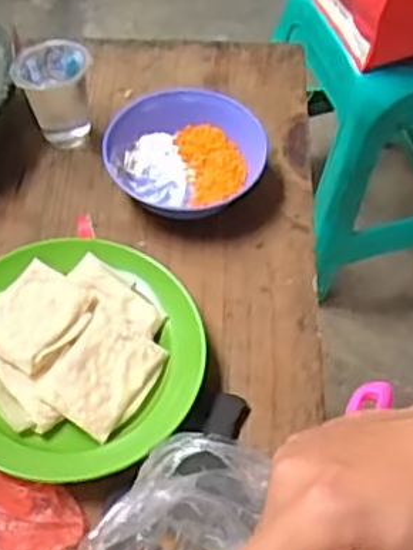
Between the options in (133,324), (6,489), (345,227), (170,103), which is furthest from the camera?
(345,227)

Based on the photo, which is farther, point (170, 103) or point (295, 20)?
point (295, 20)

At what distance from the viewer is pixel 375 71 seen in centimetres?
138.0

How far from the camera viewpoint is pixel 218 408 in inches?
25.08

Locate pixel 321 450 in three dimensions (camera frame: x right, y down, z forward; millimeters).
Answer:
(43, 67, 308)

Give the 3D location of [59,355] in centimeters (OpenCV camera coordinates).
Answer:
(-12.2, 6.6, 64.4)

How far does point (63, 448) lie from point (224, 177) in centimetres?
31.2

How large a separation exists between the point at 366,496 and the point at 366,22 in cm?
120.6

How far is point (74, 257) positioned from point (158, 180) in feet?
0.505

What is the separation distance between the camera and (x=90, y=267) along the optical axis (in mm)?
693

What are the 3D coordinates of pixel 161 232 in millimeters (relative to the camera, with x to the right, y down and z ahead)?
(-44, -41, 766)

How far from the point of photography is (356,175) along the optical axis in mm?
1520

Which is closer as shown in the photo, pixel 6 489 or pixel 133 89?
pixel 6 489

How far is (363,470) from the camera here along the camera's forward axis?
0.292 meters

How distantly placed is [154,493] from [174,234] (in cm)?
31.7

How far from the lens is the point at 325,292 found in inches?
74.57

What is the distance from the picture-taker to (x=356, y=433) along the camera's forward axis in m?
0.316

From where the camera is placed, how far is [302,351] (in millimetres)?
695

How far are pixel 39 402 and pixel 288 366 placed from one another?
21.3cm

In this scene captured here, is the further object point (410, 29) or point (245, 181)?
point (410, 29)

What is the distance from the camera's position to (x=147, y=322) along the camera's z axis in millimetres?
671

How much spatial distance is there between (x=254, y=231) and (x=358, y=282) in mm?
1168

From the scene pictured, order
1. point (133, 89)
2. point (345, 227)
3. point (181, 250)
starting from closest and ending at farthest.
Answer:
point (181, 250), point (133, 89), point (345, 227)
